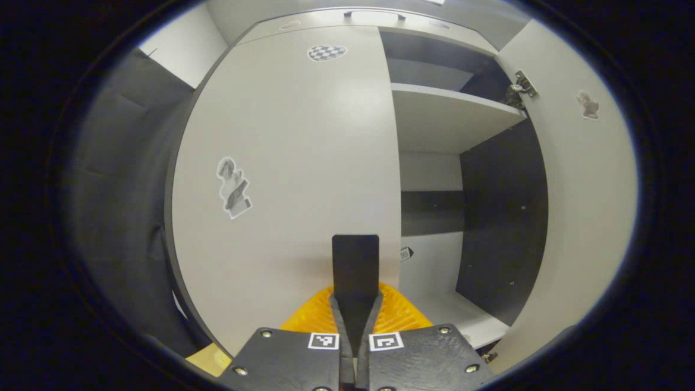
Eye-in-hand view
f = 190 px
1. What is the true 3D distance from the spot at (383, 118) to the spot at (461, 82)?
I get 33.1 centimeters.
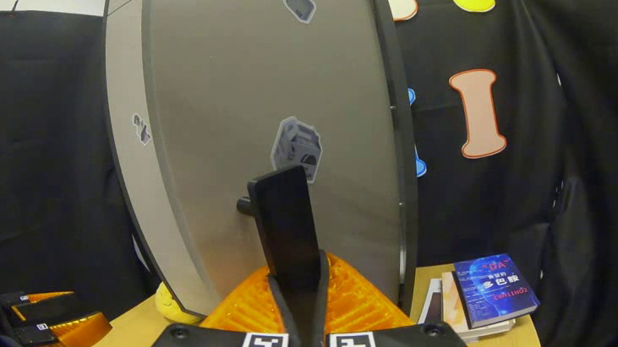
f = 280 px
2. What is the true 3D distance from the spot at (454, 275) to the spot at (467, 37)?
I get 83.7 centimeters.
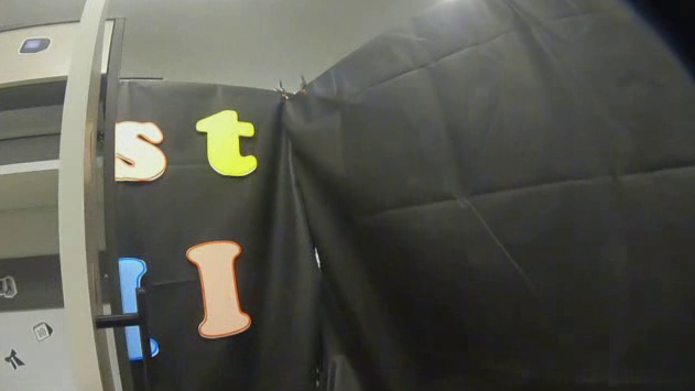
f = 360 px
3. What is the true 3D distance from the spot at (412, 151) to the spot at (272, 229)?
I get 55.5 centimeters.
